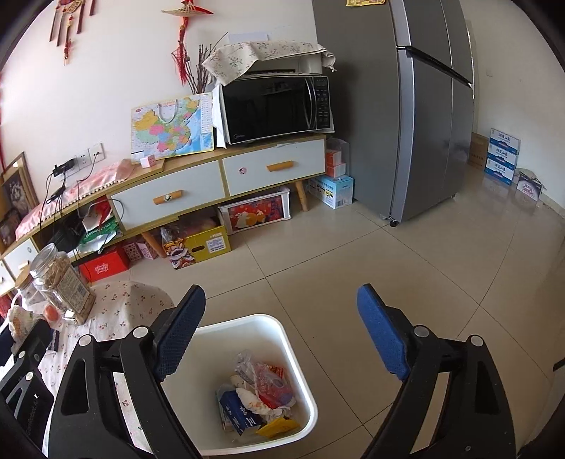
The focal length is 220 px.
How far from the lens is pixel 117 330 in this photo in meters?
0.265

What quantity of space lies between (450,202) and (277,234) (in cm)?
113.9

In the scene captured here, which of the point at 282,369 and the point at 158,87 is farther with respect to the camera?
the point at 158,87

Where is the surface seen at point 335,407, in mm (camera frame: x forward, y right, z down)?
(386, 127, 429)

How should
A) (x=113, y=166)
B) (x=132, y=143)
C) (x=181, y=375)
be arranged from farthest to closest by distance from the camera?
1. (x=132, y=143)
2. (x=113, y=166)
3. (x=181, y=375)

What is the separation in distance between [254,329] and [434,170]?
3.424 ft

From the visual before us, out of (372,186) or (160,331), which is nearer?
(160,331)

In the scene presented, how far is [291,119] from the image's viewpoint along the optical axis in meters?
0.790

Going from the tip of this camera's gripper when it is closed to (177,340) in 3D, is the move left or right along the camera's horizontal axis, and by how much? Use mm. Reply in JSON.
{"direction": "left", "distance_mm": 43}

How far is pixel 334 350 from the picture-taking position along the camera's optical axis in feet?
1.721

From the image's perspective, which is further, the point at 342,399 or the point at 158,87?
the point at 158,87

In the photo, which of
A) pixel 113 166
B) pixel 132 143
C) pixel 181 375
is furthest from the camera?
pixel 132 143

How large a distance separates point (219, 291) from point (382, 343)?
73.5 cm

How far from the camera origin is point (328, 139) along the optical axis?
103.5cm

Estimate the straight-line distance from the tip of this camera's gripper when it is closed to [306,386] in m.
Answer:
0.209

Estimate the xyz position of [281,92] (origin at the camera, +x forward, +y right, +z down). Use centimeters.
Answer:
(71.2, -0.5, -52.7)

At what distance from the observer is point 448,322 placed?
0.504 meters

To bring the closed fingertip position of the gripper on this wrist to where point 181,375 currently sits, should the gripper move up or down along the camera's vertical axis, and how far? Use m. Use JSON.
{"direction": "down", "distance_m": 0.231}

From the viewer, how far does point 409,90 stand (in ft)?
1.949

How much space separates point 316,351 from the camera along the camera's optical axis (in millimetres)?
530

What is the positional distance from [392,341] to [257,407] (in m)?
0.430

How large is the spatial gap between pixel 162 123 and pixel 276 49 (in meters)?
0.587

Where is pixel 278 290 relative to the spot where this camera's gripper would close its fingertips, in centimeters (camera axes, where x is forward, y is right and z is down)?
(59.8, -1.6, 16.8)

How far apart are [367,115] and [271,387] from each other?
1.051 meters

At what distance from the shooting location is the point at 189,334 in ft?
0.269

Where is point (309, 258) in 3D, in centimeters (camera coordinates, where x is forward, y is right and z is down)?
(84.6, 10.6, 10.9)

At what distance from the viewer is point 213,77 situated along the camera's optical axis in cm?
70.6
